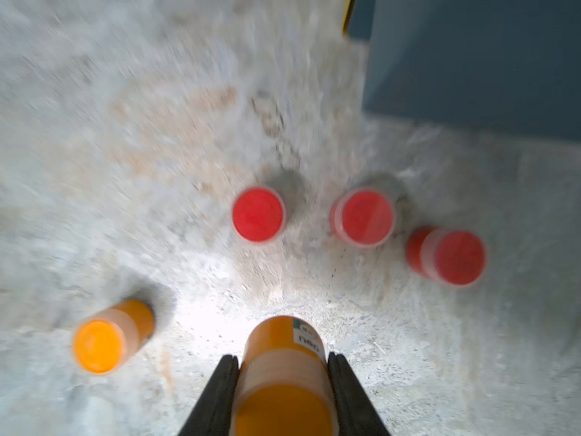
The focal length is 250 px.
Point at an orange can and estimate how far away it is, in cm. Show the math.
Position in the image: (112, 333)
Edge pixels: (96, 313), (130, 357)
Span in pixels = sqrt((130 - 96)^2 + (357 - 313)^2) = 56 px
Real span ≈ 3.1 cm
Depth = focal length * real span / span in pixels = 250 * 3.1 / 56 = 13.8 cm
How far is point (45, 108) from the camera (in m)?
0.18
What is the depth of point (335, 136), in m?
0.18
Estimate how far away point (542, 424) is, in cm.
17.7
